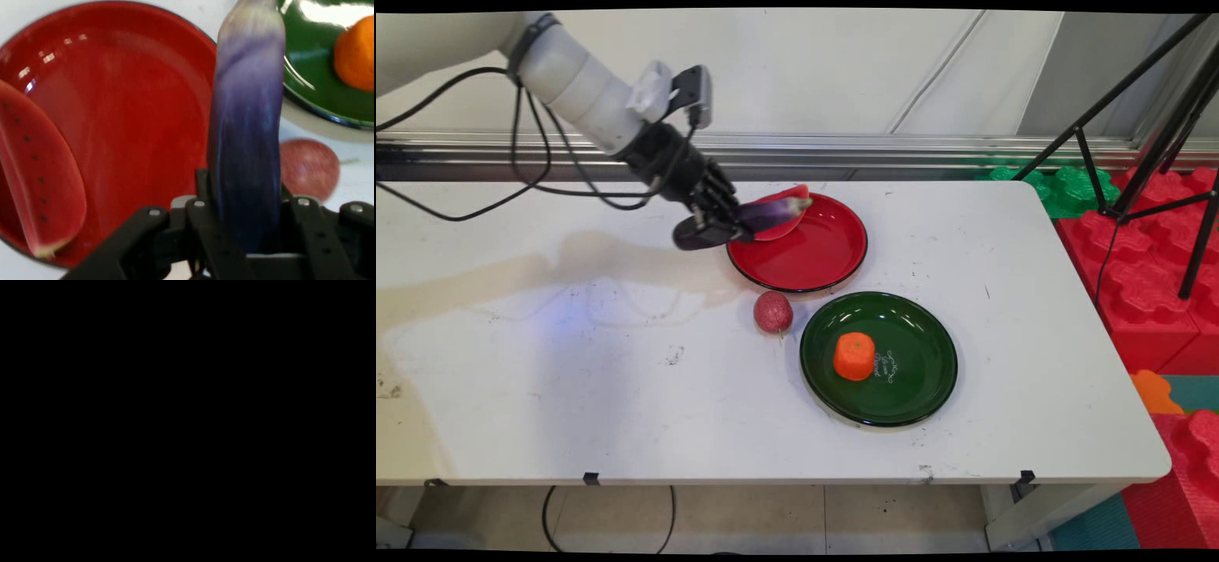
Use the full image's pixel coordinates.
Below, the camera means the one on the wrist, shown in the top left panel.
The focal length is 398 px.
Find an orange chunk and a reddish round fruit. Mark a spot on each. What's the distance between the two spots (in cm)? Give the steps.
Orange chunk: at (355, 52), depth ≈ 32.9 cm
Reddish round fruit: at (311, 168), depth ≈ 30.1 cm
Offset across the image ≈ 10.3 cm
Depth offset = 32.9 - 30.1 = 2.8 cm
Straight-line distance = √(offset across the image² + depth offset²) = √(10.3² + 2.8²) = 10.7 cm
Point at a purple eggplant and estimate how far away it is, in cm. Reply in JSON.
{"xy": [246, 129], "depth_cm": 14.0}
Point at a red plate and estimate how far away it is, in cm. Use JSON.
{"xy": [130, 95], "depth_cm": 37.6}
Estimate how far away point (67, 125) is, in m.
0.370
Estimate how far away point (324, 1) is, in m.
0.392
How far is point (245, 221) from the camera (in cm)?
14.3
